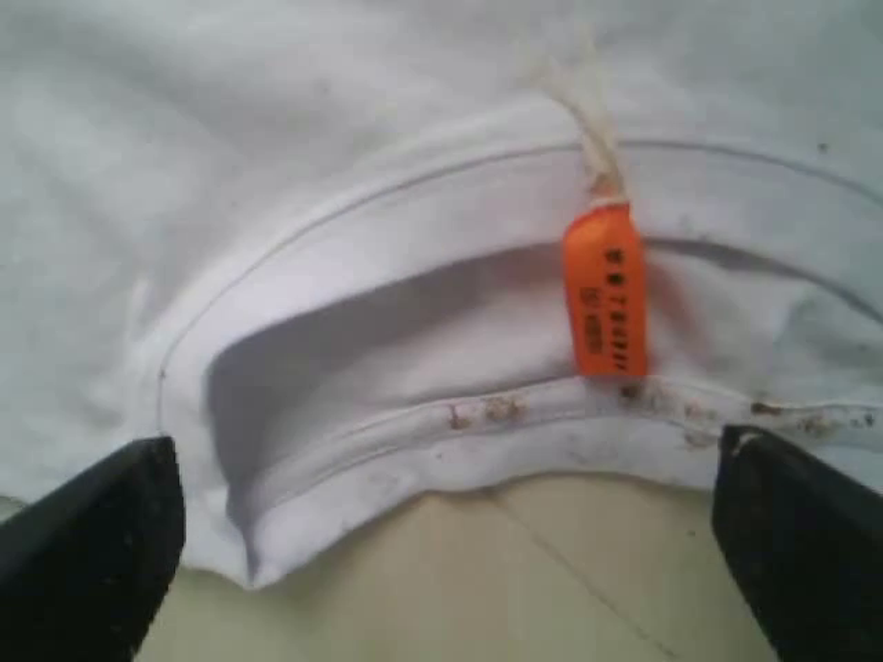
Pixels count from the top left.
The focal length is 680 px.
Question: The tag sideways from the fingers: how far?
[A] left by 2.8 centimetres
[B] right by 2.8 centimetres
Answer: B

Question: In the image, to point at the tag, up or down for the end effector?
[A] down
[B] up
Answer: B

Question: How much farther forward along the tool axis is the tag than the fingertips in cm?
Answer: 1.3 centimetres

